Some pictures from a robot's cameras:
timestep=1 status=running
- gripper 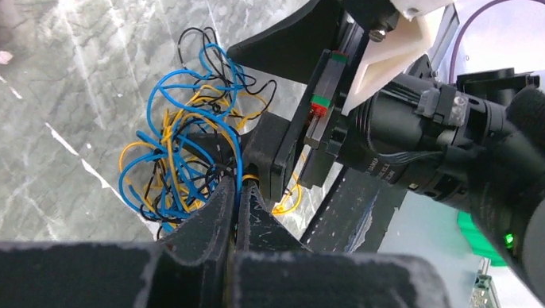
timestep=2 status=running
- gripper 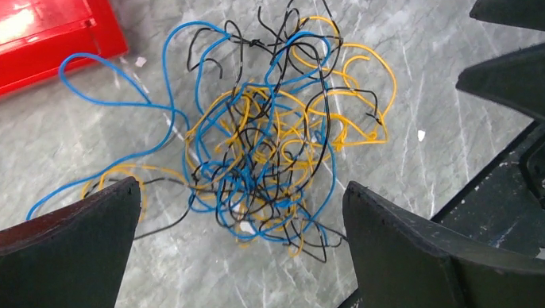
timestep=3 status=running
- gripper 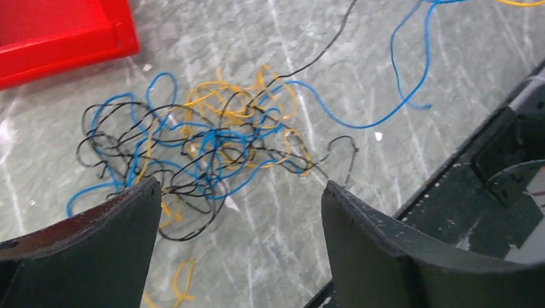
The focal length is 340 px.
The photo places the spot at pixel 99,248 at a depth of 8.8 cm.
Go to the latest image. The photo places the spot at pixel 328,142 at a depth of 35.0 cm.
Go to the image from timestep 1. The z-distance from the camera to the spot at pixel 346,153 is 17.6 cm.
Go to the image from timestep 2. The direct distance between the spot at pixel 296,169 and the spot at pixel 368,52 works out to 11.6 cm.
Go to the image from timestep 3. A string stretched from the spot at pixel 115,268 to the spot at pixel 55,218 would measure 19.4 cm.
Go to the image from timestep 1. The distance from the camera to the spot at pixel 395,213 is 46.0 cm.
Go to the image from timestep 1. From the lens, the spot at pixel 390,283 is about 3.3 cm away.
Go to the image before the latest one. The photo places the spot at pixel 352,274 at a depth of 30.4 cm.
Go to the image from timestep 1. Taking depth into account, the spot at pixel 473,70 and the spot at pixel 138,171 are 71.1 cm apart.
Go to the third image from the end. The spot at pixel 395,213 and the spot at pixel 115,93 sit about 38.0 cm from each other.
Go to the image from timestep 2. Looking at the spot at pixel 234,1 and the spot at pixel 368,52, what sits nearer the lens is the spot at pixel 234,1.
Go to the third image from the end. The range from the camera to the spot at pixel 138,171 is 21.6 cm.
